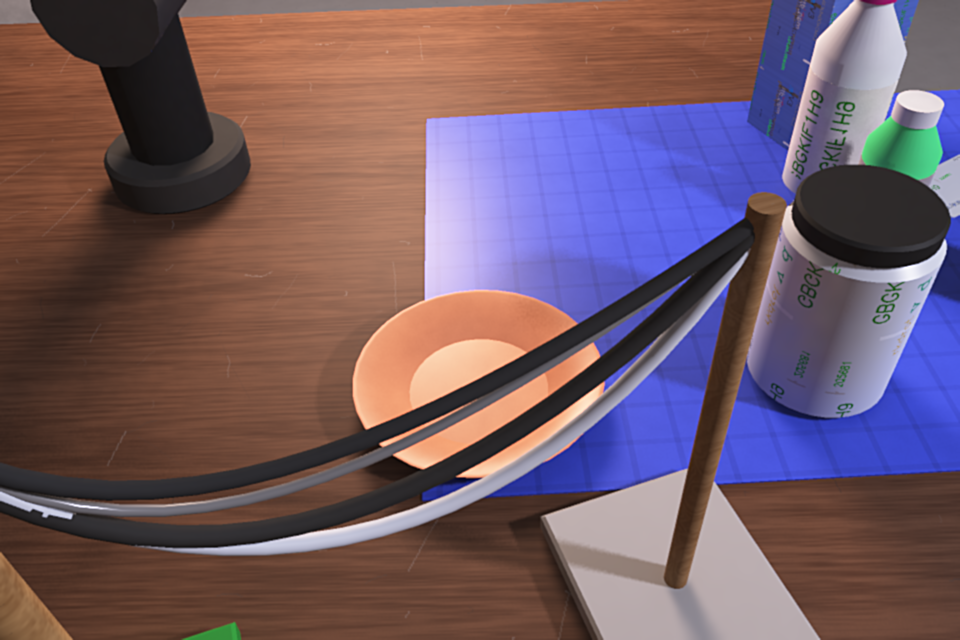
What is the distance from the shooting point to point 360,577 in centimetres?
46.4

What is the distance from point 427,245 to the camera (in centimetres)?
67.2

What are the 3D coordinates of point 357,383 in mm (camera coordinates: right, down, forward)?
(-79, 41, 542)

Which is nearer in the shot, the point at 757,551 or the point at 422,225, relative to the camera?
the point at 757,551

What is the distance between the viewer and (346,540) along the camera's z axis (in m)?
0.312

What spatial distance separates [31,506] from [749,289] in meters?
0.240

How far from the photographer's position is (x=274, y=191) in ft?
2.418

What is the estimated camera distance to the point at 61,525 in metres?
0.255

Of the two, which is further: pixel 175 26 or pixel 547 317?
pixel 175 26

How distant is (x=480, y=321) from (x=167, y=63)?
0.327 m

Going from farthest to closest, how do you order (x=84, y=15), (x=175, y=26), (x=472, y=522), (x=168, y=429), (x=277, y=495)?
(x=175, y=26)
(x=84, y=15)
(x=168, y=429)
(x=472, y=522)
(x=277, y=495)

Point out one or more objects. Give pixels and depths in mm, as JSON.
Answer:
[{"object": "plate", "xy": [457, 356], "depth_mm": 576}]

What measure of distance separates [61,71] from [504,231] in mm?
572

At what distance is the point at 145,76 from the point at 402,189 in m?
0.223

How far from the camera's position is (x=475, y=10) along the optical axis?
39.01 inches

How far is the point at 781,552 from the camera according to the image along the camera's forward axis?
1.527 feet

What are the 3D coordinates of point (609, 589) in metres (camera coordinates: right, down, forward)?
(0.068, 0.141, 0.436)

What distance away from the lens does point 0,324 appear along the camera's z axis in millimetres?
626
